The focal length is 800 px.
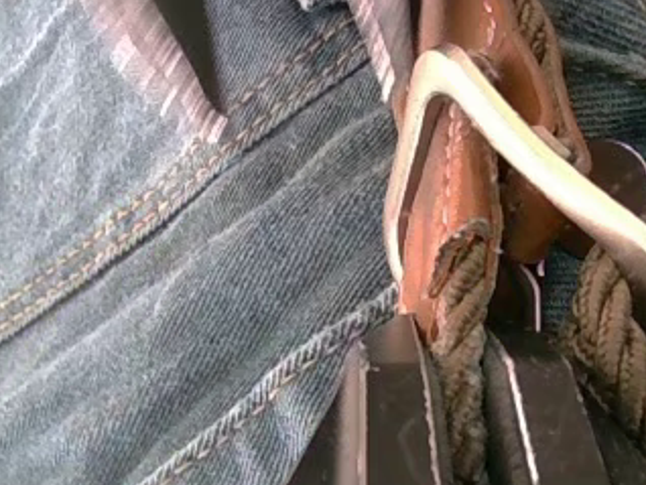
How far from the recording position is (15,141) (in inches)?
8.58

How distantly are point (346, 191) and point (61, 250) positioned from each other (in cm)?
8.2

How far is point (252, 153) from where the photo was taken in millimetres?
157

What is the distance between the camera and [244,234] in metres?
0.145

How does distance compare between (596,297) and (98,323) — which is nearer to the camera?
(596,297)

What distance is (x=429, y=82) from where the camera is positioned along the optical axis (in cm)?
9.1

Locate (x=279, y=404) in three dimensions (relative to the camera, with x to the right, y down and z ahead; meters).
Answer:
(-0.007, 0.025, 0.124)

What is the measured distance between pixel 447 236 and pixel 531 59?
24 mm

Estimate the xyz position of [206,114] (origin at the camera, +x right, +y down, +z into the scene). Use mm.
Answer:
(-17, -18, 120)

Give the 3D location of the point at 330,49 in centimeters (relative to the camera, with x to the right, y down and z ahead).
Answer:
(0.1, -3.5, 15.0)

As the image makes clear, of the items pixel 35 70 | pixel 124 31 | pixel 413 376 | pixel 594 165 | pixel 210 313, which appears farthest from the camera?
pixel 35 70

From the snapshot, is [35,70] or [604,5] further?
[35,70]

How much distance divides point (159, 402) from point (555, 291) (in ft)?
0.264

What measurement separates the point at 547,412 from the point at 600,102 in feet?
0.176

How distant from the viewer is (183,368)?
0.142 meters

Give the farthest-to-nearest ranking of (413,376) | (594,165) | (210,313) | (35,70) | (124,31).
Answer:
1. (35,70)
2. (210,313)
3. (124,31)
4. (594,165)
5. (413,376)

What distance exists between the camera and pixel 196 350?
142 mm

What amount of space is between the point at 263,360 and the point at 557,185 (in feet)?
0.220

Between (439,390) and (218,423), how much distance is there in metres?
0.066

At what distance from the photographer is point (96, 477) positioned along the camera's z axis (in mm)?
145

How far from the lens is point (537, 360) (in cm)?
7.3

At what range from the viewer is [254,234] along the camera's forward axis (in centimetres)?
14.3

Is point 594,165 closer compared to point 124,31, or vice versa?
point 594,165
